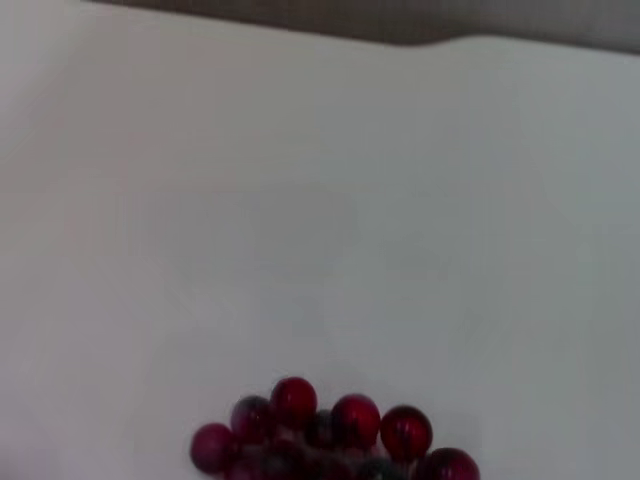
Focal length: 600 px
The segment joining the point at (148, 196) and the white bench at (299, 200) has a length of 8 cm.
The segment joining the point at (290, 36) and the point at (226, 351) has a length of 24 cm.
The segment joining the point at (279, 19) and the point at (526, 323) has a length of 29 cm.
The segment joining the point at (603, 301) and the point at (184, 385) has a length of 20 cm.
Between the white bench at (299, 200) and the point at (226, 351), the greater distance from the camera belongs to the white bench at (299, 200).
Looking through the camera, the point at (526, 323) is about 29 cm away.
